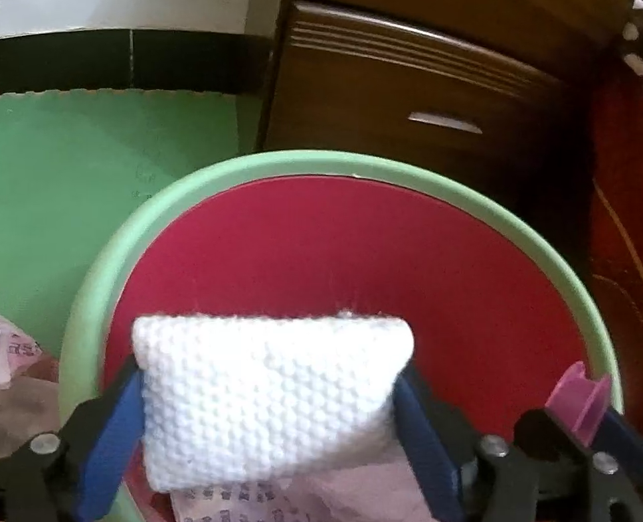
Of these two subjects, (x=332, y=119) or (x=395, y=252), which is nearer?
(x=395, y=252)

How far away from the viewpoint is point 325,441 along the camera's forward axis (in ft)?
0.34

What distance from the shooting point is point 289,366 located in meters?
0.10

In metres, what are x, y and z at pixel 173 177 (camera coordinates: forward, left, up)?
(0.536, 0.207, 0.118)

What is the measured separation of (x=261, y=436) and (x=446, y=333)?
191mm

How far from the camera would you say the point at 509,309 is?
0.752ft

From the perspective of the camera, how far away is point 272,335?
104 mm

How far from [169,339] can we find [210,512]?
12.5 cm

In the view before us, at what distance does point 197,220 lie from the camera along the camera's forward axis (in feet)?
0.59

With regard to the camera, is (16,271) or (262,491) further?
(16,271)

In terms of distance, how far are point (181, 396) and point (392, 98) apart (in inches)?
14.46

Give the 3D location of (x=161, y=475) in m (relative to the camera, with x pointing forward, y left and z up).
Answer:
(0.098, 0.044, -0.062)

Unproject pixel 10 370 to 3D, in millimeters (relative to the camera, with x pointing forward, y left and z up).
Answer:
(222, 219, -81)

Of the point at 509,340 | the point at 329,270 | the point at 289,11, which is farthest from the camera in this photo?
the point at 289,11

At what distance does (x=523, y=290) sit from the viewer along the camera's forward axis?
22.1 centimetres

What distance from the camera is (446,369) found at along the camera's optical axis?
0.26 metres

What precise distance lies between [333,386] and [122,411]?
2.14 inches

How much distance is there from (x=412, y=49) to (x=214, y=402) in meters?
0.36

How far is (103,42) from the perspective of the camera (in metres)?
0.58

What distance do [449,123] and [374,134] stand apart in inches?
3.54

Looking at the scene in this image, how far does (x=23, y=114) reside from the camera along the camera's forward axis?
1.801 ft

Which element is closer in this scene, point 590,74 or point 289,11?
point 289,11

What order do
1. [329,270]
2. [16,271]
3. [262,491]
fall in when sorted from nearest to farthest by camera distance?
1. [262,491]
2. [329,270]
3. [16,271]
